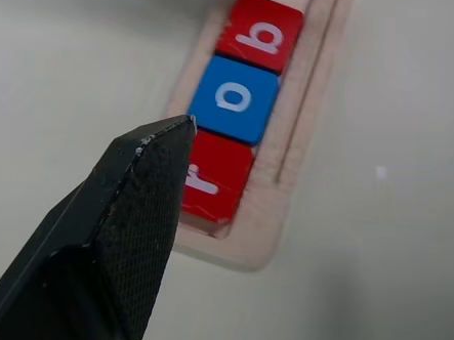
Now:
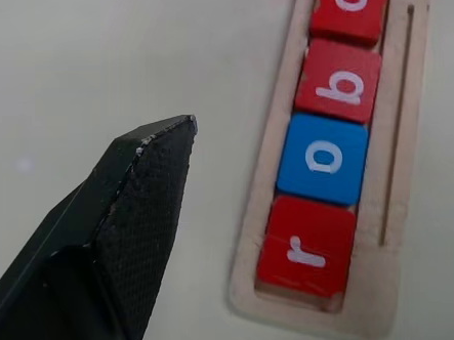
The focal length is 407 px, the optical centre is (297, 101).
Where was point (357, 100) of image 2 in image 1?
[273, 50]
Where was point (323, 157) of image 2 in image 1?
[232, 97]
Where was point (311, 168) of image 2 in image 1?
[219, 105]
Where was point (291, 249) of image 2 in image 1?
[189, 175]
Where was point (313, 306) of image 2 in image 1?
[201, 230]
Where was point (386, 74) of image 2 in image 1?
[308, 32]
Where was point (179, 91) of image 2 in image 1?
[110, 24]
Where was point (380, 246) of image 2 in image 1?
[273, 184]
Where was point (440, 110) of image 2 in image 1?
[353, 71]
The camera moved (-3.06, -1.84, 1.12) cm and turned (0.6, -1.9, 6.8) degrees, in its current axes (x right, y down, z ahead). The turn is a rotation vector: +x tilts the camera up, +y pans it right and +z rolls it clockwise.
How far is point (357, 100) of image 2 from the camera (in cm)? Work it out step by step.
Match in image 1: (273, 50)
Lens distortion: small
With the camera's turn undone = (273, 50) rotated by (-0.6, 1.9, -6.8) degrees = (281, 57)
Disparity in x = 281 - 357 = -76 px
Pixels from centre = 281 - 297 = -16 px
Depth = (focal length * move right - pixels from centre * move ahead) / disparity = (407 * (-3.06) - (-16) * 1.12) / (-76) = (-1245.42 - (-17.92)) / (-76) = -1227.5 / (-76) = 16.2 cm
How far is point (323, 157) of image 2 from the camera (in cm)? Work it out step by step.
Match in image 1: (232, 97)
Lens distortion: small
With the camera's turn undone = (232, 97) rotated by (-0.6, 1.9, -6.8) degrees = (246, 108)
Disparity in x = 246 - 323 = -77 px
Pixels from centre = 246 - 297 = -51 px
Depth = (focal length * move right - pixels from centre * move ahead) / disparity = (407 * (-3.06) - (-51) * 1.12) / (-77) = (-1245.42 - (-57.12)) / (-77) = -1188.3 / (-77) = 15.4 cm
